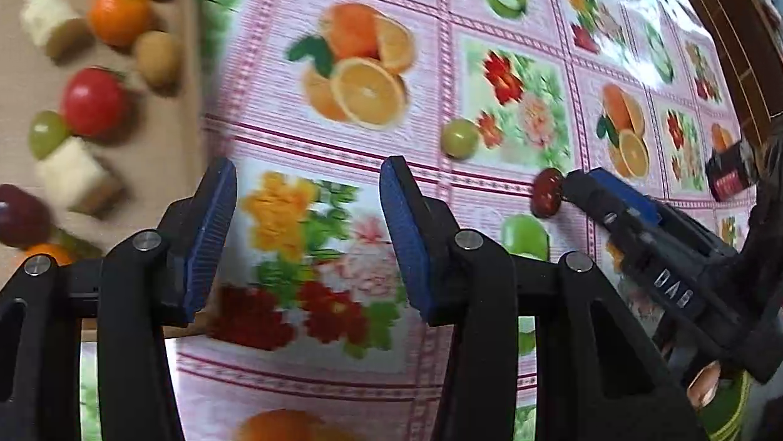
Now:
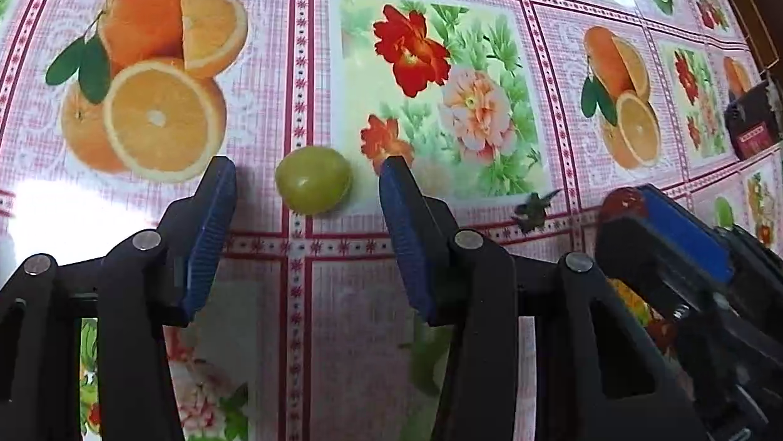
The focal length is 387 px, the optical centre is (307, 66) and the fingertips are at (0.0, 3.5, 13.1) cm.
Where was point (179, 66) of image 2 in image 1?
[380, 65]
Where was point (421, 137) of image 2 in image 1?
[507, 128]
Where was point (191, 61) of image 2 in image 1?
[387, 63]
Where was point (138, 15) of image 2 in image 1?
[350, 29]
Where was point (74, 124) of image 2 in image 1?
[311, 88]
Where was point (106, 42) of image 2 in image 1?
[329, 41]
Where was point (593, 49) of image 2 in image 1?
[607, 98]
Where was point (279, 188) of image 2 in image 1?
[438, 142]
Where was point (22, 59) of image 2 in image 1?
[262, 38]
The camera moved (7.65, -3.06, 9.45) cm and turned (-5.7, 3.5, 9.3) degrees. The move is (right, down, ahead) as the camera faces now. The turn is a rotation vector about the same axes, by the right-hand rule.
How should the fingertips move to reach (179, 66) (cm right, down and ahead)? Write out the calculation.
Same point in image 1: (380, 65)
Lens distortion: small
Corrected for the turn = (380, 65) rotated by (5.7, -3.5, -9.3) degrees = (352, 17)
Parallax in x = 352 - 179 = 173 px
Pixels from centre = 352 - 307 = 45 px
Depth = (focal length × move right - pixels from centre × move ahead) / parallax = (387 × 7.65 - 45 × 9.45) / 173 = (2960.55 - 425.25) / 173 = 2535.3 / 173 = 14.7 cm
Right of the camera = (x - centre x) × depth / focal length = (179 - 307) × 14.7 / 387 = -4.9 cm
Down from the camera = (y - centre y) × depth / focal length = (66 - 66) × 14.7 / 387 = 0.0 cm
Offset = (right, down, depth) - fingertips = (-4.9, 0.0, 14.7) - (0.0, 3.5, 13.1) = (-4.9, -3.5, 1.6) cm
Between the fingers? no
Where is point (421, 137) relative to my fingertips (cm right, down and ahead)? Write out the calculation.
Same point in image 1: (507, 128)
Lens distortion: large, but it has little effect on this depth
Corrected for the turn = (507, 128) rotated by (5.7, -3.5, -9.3) degrees = (481, 58)
Parallax in y = 58 - 137 = -79 px
Pixels from centre = 58 - 66 = -8 px
Depth = (focal length × move down - pixels from centre × move ahead) / parallax = (387 × (-3.06) - (-8) × 9.45) / (-79) = (-1184.22 - (-75.6)) / (-79) = -1108.62 / (-79) = 14.0 cm
Right of the camera ≈ 4.3 cm
Down from the camera ≈ 2.7 cm
Offset = (right, down, depth) - fingertips = (4.3, 2.7, 14.0) - (0.0, 3.5, 13.1) = (4.3, -0.8, 0.9) cm
Between the fingers? maybe
